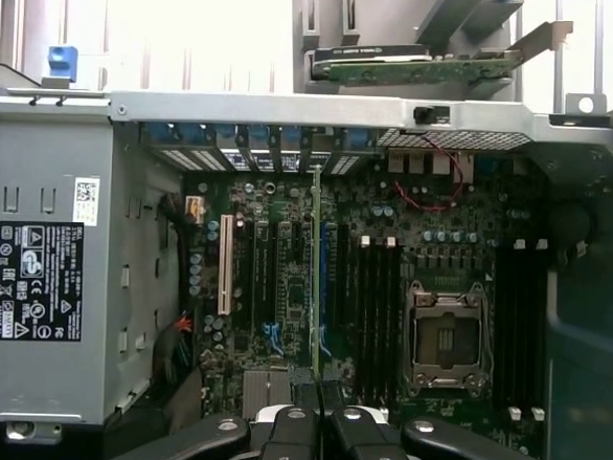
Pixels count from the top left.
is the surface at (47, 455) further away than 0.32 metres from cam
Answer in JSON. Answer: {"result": false}
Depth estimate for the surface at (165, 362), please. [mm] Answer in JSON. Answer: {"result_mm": 294}
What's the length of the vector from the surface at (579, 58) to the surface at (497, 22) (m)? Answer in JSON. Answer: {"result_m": 0.09}
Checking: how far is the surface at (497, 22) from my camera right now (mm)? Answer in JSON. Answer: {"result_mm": 382}
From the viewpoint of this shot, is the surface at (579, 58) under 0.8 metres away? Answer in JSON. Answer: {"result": true}
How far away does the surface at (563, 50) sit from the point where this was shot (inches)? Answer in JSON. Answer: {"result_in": 16}
